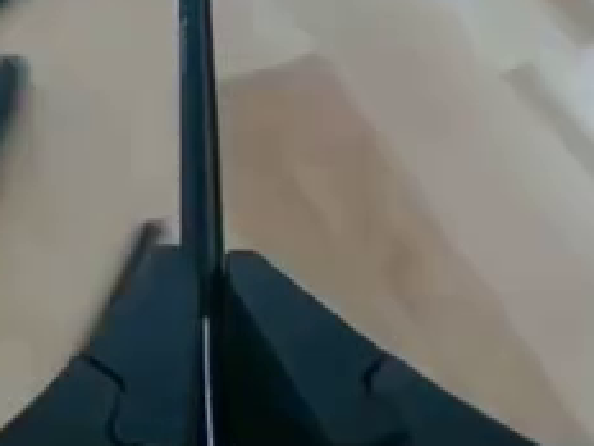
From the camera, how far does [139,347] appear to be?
7.7 cm

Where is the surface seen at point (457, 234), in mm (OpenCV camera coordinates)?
(38, 2, 217)

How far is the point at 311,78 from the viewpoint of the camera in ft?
0.79

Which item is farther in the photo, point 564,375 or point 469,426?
point 564,375

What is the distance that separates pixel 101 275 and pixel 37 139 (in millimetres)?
47

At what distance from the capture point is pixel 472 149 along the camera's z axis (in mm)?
232

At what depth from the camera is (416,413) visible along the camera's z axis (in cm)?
6.9

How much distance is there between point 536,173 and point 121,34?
0.399ft

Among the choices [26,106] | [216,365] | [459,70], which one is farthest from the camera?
[459,70]

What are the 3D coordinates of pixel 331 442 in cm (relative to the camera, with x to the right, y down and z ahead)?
(0.2, 1.6, 6.5)

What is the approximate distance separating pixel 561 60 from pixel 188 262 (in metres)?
0.18

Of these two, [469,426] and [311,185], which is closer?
[469,426]

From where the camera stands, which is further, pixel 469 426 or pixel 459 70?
pixel 459 70

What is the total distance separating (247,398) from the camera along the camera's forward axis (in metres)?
0.09

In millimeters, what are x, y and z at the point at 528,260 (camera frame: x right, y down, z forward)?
(54, 8, 215)

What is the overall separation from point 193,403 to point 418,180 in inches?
6.40

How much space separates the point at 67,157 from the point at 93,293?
1.65 inches

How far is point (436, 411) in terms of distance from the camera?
70mm

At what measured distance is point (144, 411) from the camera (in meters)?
0.07

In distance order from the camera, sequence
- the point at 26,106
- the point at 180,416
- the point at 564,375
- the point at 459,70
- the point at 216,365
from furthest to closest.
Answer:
the point at 459,70, the point at 26,106, the point at 564,375, the point at 216,365, the point at 180,416

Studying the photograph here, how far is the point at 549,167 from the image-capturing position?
0.23 metres

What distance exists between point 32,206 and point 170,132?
0.04 m

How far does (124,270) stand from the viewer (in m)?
0.20
